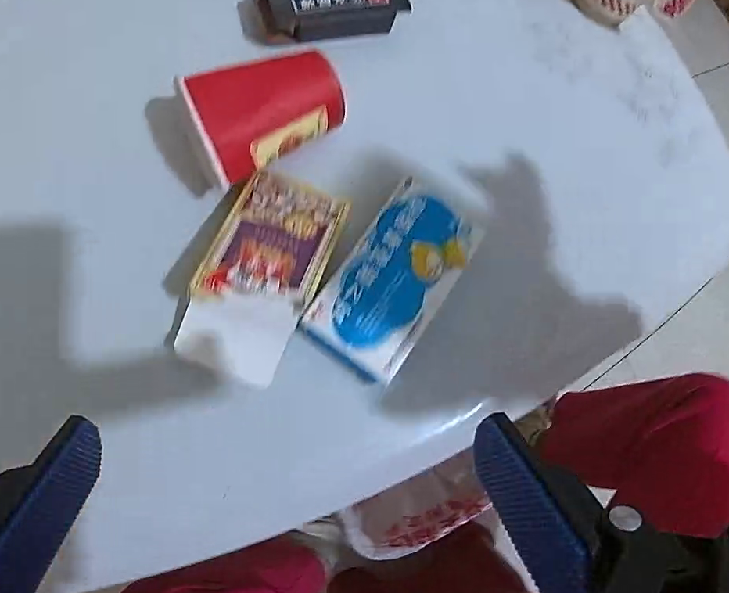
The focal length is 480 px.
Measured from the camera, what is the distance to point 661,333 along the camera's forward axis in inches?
37.54

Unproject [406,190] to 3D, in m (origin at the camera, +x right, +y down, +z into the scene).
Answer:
(0.026, -0.062, 0.278)

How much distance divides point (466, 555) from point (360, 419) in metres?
0.53

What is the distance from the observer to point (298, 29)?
28.8cm

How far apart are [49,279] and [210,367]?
4.62 inches

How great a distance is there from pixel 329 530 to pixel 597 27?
774mm

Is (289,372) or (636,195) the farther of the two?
(636,195)

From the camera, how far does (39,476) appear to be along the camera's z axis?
0.247 ft

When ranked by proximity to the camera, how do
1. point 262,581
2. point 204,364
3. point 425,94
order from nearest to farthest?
point 204,364
point 425,94
point 262,581

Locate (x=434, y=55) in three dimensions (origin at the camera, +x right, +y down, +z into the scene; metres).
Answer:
(0.058, -0.177, 0.324)

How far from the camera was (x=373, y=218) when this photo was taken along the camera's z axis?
0.967 feet

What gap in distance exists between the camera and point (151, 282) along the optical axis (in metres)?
0.26

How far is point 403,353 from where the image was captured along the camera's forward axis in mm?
265

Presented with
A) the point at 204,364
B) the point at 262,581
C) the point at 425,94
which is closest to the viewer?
the point at 204,364

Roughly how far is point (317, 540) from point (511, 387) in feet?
1.83

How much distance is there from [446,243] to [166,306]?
0.17 metres

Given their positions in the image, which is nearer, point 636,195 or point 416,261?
point 416,261

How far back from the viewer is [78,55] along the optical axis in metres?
0.27

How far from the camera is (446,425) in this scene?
0.945 feet

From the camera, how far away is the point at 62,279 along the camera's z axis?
0.25 m

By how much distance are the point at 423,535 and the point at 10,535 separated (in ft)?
1.94

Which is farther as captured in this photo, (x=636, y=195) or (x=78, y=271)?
(x=636, y=195)

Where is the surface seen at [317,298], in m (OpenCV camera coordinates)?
(-0.026, 0.001, 0.260)
